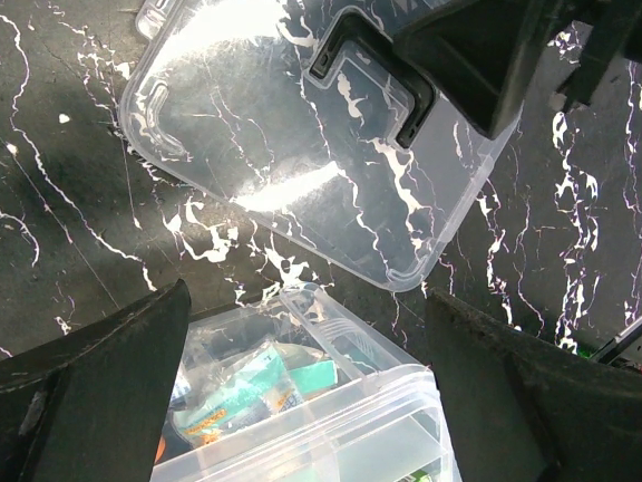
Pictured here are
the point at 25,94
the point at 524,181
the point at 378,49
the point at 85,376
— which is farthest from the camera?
the point at 524,181

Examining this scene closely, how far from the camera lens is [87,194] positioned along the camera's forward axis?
0.22m

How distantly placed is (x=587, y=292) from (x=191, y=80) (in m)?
0.41

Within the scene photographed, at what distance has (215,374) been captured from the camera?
250 millimetres

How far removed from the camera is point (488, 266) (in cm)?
36.0

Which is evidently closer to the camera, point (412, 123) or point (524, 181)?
point (412, 123)

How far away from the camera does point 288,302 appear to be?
264mm

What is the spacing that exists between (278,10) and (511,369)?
217mm

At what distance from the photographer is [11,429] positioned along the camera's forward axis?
2.41 inches

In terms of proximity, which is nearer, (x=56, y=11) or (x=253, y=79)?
(x=56, y=11)

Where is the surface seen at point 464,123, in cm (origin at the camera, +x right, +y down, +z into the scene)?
(10.0, -8.2, 30.8)

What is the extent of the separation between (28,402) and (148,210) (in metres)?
0.18

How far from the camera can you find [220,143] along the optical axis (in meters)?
0.24

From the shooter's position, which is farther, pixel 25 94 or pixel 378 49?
pixel 378 49

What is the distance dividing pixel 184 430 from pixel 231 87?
0.19m

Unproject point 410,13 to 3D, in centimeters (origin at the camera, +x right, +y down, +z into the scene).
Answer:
(5.5, -13.9, 26.7)

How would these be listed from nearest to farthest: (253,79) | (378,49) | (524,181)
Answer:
(253,79)
(378,49)
(524,181)

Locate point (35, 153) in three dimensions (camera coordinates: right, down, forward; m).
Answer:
(-0.136, -0.042, 0.202)

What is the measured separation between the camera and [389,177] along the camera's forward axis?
293 mm

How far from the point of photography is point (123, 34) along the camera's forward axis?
20.4 cm

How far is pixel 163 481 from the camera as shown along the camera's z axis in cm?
14.4

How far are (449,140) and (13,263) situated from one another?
0.895ft

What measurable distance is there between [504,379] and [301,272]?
203mm
